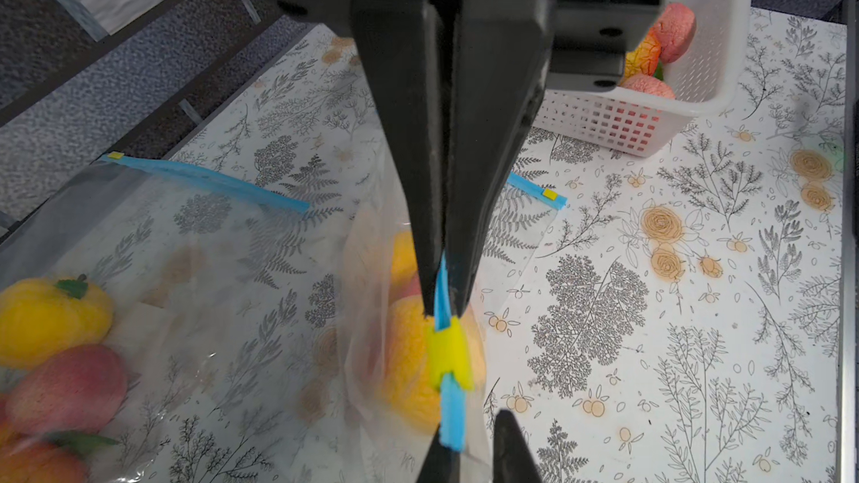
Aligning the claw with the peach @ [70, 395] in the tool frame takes 0.293 m left and 0.153 m down.
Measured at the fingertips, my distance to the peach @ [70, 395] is 0.355 m.
